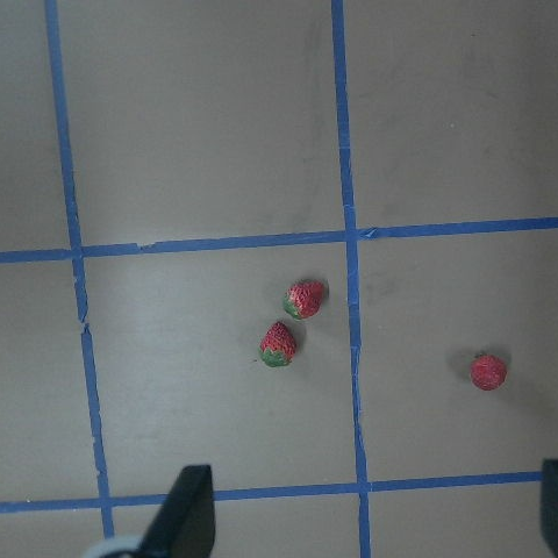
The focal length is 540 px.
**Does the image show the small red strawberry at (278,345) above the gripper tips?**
yes

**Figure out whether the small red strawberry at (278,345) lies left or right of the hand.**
left

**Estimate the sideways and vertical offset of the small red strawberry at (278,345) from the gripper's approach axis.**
0.062 m to the left and 0.029 m down

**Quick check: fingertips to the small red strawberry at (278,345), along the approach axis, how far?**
0.300 m

